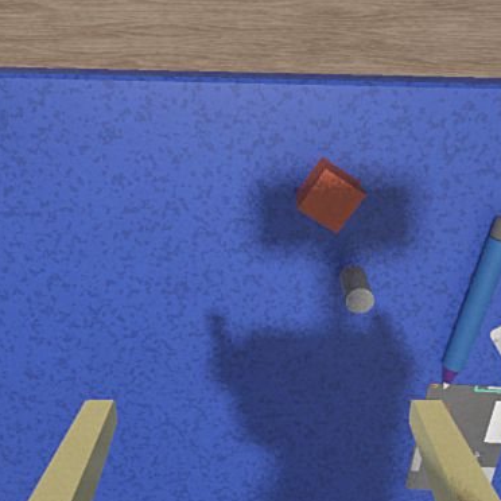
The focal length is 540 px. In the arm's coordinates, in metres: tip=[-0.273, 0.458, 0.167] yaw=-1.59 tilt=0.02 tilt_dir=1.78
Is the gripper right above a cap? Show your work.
Cap: pixel (356, 290)
Where the gripper would land: (268, 200)
Offset right in the picture ≈ 0.043 m
Offset up in the picture ≈ -0.036 m
Picture right, in the arm's axes = (cos(yaw), sin(yaw)) = (cos(-1.59), sin(-1.59)) = (-0.019, -1.000)
Picture up, in the arm's axes = (-sin(yaw), cos(yaw)) = (1.000, -0.019)
Move = offset right * picture right + offset up * picture up = 0.043 * (-0.019, -1.000) + (-0.036) * (1.000, -0.019) = (-0.037, -0.042) m
New position = tip + move = (-0.273, 0.458) + (-0.037, -0.042) = (-0.310, 0.416) m
Length of the move = sqrt((-0.037)^2 + (-0.042)^2) = 0.056 m
Lined up (within 0.02 m)? 0.056 >= 0.02, so no
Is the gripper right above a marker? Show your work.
Marker: pixel (480, 295)
Where the gripper would land: (268, 200)
Offset right in the picture ≈ 0.109 m
Offset up in the picture ≈ -0.048 m
Picture right, in the arm's axes = (cos(yaw), sin(yaw)) = (cos(-1.59), sin(-1.59)) = (-0.019, -1.000)
Picture up, in the arm's axes = (-sin(yaw), cos(yaw)) = (1.000, -0.019)
Move = offset right * picture right + offset up * picture up = 0.109 * (-0.019, -1.000) + (-0.048) * (1.000, -0.019) = (-0.050, -0.108) m
New position = tip + move = (-0.273, 0.458) + (-0.050, -0.108) = (-0.323, 0.350) m
Length of the move = sqrt((-0.050)^2 + (-0.108)^2) = 0.119 m
Lined up (within 0.02 m)? 0.119 >= 0.02, so no
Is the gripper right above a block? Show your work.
Block: pixel (329, 195)
Where the gripper would land: (268, 200)
Offset right in the picture ≈ 0.028 m
Offset up in the picture ≈ 0.010 m
Picture right, in the arm's axes = (cos(yaw), sin(yaw)) = (cos(-1.59), sin(-1.59)) = (-0.019, -1.000)
Picture up, in the arm's axes = (-sin(yaw), cos(yaw)) = (1.000, -0.019)
Move = offset right * picture right + offset up * picture up = 0.028 * (-0.019, -1.000) + 0.010 * (1.000, -0.019) = (0.009, -0.028) m
New position = tip + move = (-0.273, 0.458) + (0.009, -0.028) = (-0.264, 0.430) m
Length of the move = sqrt(0.009^2 + (-0.028)^2) = 0.029 m
Lined up (within 0.02 m)? 0.029 >= 0.02, so no
